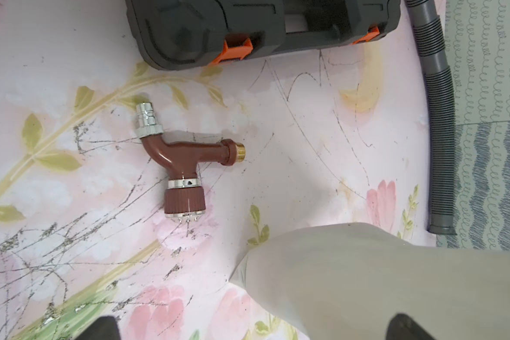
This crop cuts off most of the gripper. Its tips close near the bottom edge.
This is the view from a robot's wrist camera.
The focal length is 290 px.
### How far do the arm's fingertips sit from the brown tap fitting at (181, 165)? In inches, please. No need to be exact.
Approximately 8 inches.

